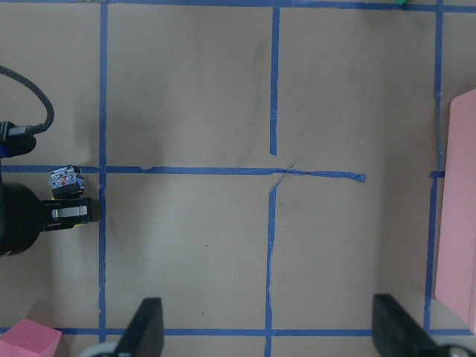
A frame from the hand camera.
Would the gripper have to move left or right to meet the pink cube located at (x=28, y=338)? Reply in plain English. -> Looks like left.
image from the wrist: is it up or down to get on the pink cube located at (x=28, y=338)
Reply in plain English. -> Move down in the image.
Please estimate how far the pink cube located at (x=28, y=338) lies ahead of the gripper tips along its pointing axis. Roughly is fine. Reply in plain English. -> 278 millimeters ahead.
